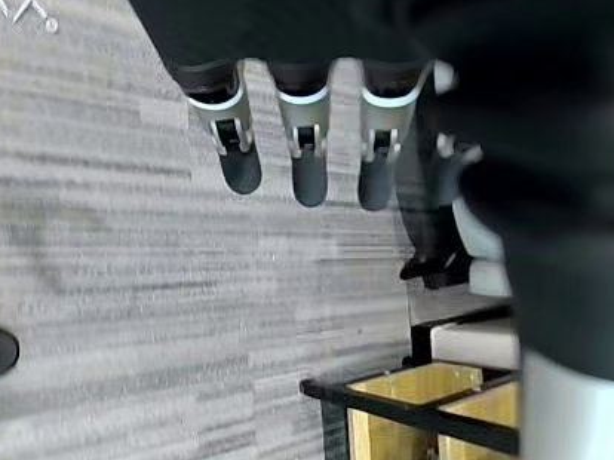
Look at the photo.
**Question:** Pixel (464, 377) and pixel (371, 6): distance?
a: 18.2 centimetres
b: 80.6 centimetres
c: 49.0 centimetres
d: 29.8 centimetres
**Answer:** b: 80.6 centimetres

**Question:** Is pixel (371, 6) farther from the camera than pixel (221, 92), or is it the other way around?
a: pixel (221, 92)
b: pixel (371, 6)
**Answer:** a: pixel (221, 92)

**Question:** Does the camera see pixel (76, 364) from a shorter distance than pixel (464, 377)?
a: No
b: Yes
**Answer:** b: Yes

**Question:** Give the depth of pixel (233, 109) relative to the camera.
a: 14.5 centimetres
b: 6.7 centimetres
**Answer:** a: 14.5 centimetres

